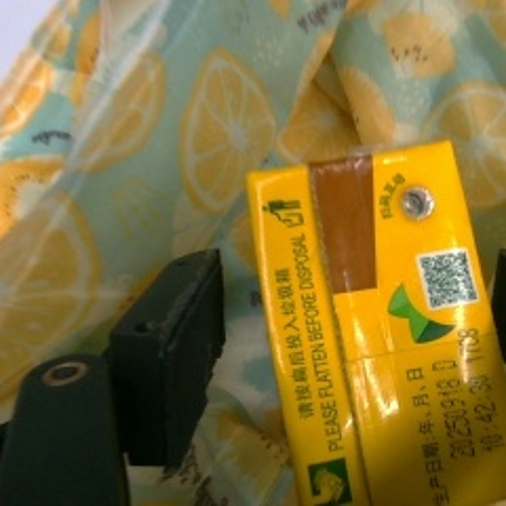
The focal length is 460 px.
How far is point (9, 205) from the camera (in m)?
0.182
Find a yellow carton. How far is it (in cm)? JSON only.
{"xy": [401, 424], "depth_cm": 8.2}
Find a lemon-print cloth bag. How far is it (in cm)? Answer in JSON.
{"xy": [161, 95], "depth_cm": 10.8}
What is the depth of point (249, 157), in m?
0.148
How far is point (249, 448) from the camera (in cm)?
12.4
